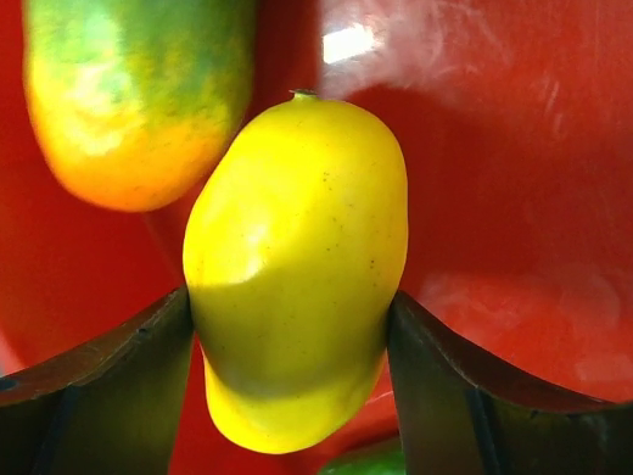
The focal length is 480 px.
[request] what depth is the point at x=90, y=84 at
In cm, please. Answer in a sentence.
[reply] It's 12.1 centimetres away.
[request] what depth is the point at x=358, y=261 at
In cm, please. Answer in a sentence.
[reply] It's 11.7 centimetres away.
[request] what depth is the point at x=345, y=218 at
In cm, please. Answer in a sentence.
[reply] It's 11.3 centimetres away.
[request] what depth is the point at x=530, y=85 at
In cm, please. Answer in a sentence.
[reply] It's 13.4 centimetres away.
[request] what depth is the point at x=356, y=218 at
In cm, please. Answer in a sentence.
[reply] It's 11.4 centimetres away.
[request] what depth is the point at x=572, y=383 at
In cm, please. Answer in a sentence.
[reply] It's 16.0 centimetres away.
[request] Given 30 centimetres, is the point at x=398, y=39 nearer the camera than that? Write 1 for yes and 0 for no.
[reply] 1
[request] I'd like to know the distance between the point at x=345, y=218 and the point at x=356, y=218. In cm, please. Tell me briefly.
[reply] roughly 0.3 centimetres
